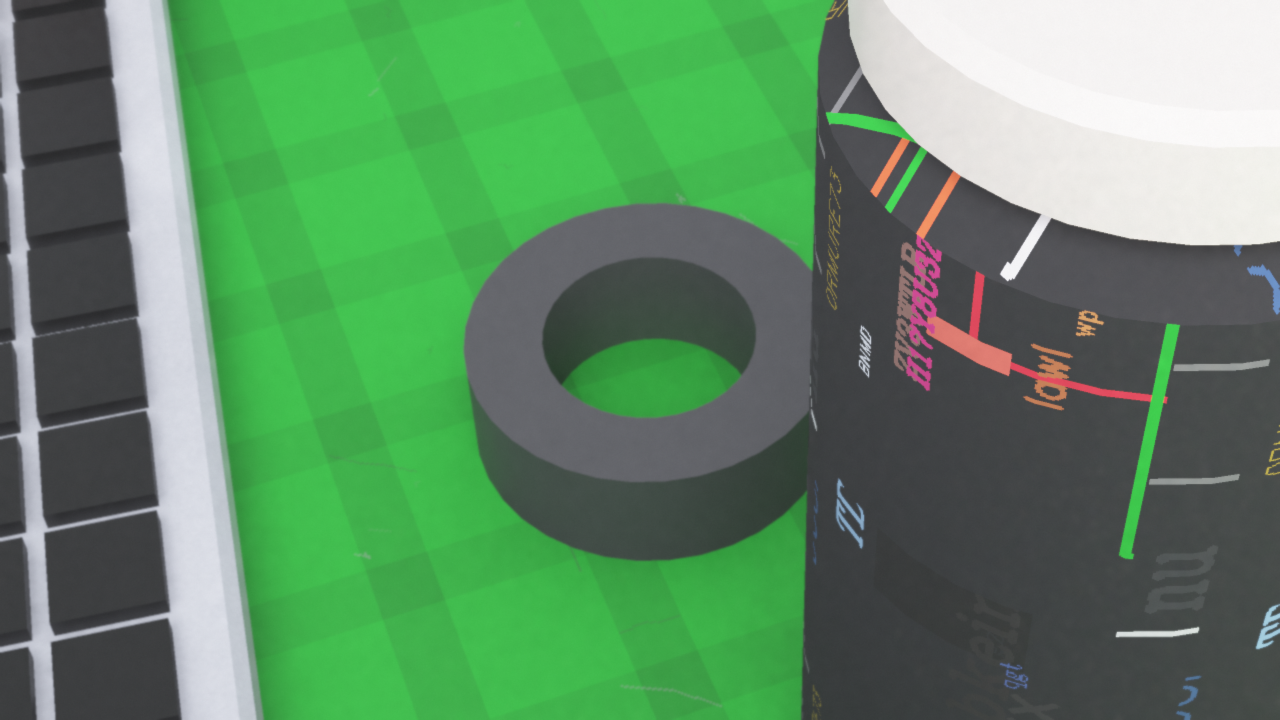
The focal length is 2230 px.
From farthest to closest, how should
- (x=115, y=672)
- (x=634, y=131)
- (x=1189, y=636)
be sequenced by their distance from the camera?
(x=634, y=131) > (x=115, y=672) > (x=1189, y=636)

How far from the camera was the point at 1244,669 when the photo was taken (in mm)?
229

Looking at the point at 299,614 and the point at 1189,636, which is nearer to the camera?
the point at 1189,636

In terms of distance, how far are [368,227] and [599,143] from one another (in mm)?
43

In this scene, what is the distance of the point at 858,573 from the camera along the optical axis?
0.239 metres

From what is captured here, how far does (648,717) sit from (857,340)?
0.366 feet

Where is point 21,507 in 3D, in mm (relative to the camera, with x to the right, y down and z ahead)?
(-88, 21, 318)

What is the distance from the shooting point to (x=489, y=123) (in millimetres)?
392

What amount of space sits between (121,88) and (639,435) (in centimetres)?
12.1

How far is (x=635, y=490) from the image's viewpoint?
1.035 feet

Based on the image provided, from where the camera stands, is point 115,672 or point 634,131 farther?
point 634,131

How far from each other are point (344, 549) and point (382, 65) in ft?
0.355

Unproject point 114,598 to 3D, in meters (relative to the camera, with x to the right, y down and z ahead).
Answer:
(-0.072, 0.033, 0.306)

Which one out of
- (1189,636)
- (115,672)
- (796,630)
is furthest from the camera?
(796,630)

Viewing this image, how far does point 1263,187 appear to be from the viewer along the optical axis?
177 millimetres

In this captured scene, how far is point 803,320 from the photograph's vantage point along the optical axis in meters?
0.333

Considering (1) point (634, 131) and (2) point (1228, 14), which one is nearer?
(2) point (1228, 14)

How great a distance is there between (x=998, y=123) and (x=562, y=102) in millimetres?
219

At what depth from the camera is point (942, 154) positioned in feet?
0.620

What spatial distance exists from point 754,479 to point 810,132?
88mm

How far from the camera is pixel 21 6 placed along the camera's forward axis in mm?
391

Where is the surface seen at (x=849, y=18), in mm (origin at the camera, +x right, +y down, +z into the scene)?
(19, -31, 202)

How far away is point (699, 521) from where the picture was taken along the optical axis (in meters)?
0.322
